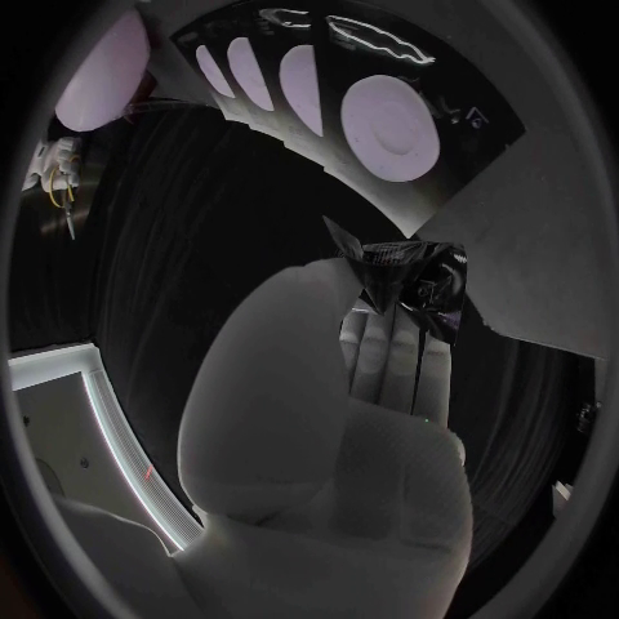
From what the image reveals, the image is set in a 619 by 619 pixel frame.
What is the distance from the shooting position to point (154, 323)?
68.3cm

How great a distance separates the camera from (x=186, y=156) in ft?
1.99

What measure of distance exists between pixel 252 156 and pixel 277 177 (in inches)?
5.92

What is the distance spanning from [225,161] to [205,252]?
1.044 feet

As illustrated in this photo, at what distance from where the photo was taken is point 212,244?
23.72 inches

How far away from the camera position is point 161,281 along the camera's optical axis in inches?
25.86

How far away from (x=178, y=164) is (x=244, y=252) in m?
0.60

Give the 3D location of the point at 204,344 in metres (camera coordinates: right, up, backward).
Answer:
(-0.439, -0.114, -0.631)

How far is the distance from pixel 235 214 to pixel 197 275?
0.823ft

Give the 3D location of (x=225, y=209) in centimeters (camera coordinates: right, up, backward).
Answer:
(-33.5, 31.3, -58.7)

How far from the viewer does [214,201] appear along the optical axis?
1.944ft

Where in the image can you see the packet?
[401,276]

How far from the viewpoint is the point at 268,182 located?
55.7cm

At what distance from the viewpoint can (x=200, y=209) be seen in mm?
604

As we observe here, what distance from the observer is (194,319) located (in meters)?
0.63
